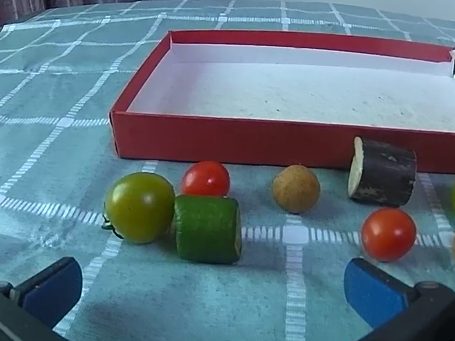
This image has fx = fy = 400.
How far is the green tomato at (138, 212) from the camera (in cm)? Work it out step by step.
True size: about 3.5 cm
Opposite edges: (136, 242), (142, 172)
Size in pixels = sqrt((142 - 136)^2 + (242 - 172)^2) = 70 px
Depth = focal length * true size / size in pixels = 400 * 3.5 / 70 = 20.0 cm
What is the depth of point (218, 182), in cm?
21.3
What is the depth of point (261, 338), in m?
0.146
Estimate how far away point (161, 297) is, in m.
0.164
